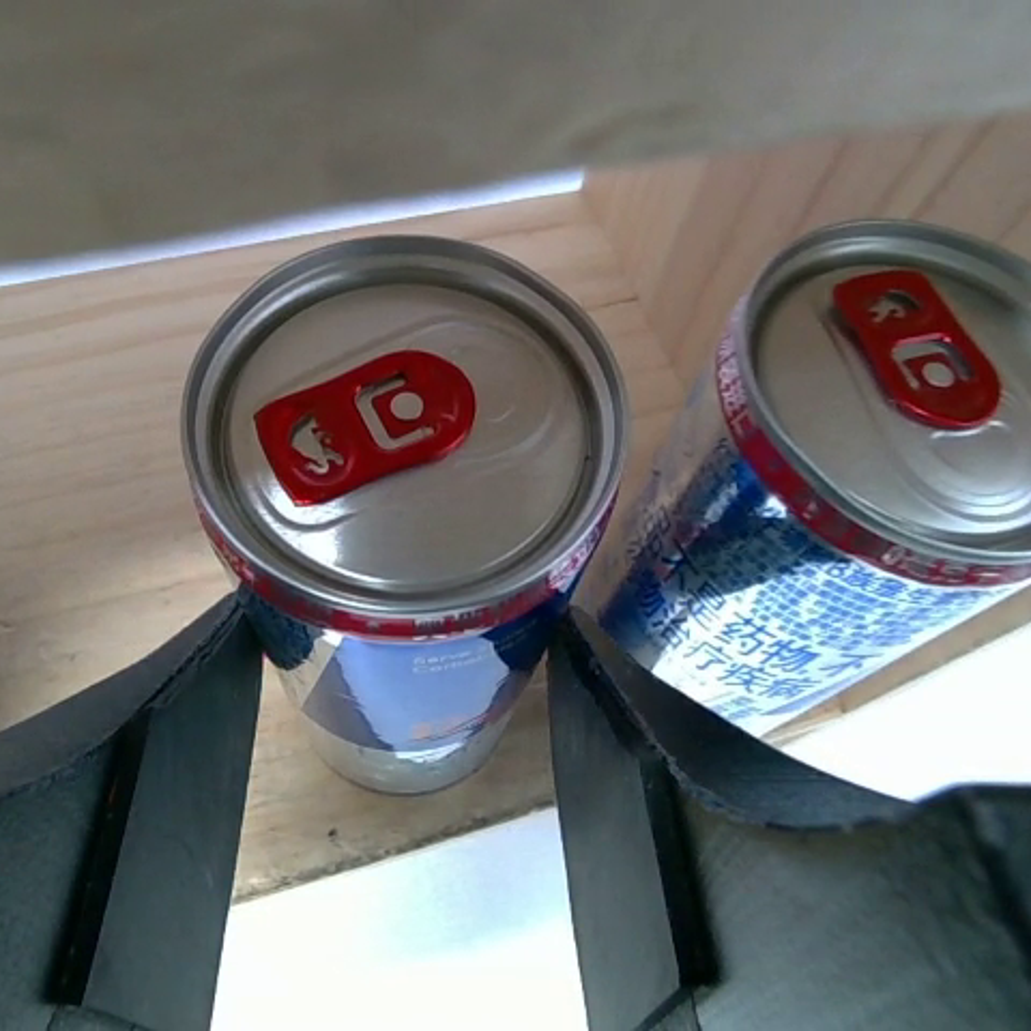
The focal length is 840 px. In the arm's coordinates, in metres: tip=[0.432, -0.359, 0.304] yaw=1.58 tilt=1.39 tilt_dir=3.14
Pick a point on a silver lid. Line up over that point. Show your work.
Silver lid: pixel (1012, 482)
Spot straight below the gripper: (410, 620)
Offset right in the image ≈ 0.068 m
Offset up in the image ≈ -0.004 m
Image right, in the arm's axes = (cos(yaw), sin(yaw)) = (cos(1.58), sin(1.58)) = (-0.009, 1.000)
Image up, in the arm's axes = (-sin(yaw), cos(yaw)) = (-1.000, -0.009)
Move = offset right × image right + offset up × image up = 0.068 × (-0.009, 1.000) + (-0.004) × (-1.000, -0.009) = (0.003, 0.068) m
Target = tip + move = (0.432, -0.359) + (0.003, 0.068) = (0.435, -0.291) m
Length of the move = √(0.003² + 0.068²) = 0.068 m
Lined up before moving (within 0.02 m)? 0.068 ≥ 0.02, so no
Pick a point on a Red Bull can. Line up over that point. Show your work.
Red Bull can: pixel (903, 439)
Spot straight below the gripper: (410, 620)
Offset right in the image ≈ 0.056 m
Offset up in the image ≈ 0.001 m
Image right, in the arm's axes = (cos(yaw), sin(yaw)) = (cos(1.58), sin(1.58)) = (-0.009, 1.000)
Image up, in the arm's axes = (-sin(yaw), cos(yaw)) = (-1.000, -0.009)
Move = offset right × image right + offset up × image up = 0.056 × (-0.009, 1.000) + 0.001 × (-1.000, -0.009) = (-0.002, 0.056) m
Target = tip + move = (0.432, -0.359) + (-0.002, 0.056) = (0.430, -0.303) m
Length of the move = √((-0.002)² + 0.056²) = 0.056 m
Lined up before moving (within 0.02 m)? 0.056 ≥ 0.02, so no
